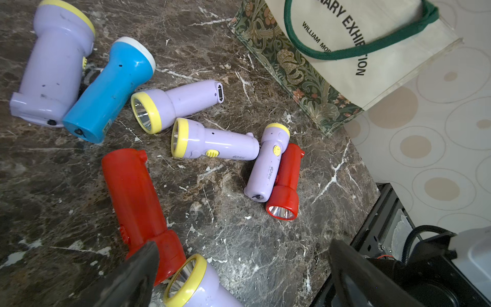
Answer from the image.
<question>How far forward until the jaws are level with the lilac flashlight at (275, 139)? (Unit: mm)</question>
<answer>Looks like 189 mm.</answer>
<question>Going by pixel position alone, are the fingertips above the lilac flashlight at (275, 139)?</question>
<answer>No.</answer>
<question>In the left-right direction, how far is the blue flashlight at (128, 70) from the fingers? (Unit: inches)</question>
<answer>That's 5.1 in left.</answer>
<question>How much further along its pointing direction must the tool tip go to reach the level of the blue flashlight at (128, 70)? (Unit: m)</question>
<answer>Around 0.149 m forward.</answer>
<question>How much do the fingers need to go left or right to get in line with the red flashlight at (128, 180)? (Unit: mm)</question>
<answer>Roughly 107 mm left.</answer>
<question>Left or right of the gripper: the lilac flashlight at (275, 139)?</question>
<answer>For the lilac flashlight at (275, 139), it's right.</answer>
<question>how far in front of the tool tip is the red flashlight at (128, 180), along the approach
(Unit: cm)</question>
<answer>7.1 cm or so.</answer>
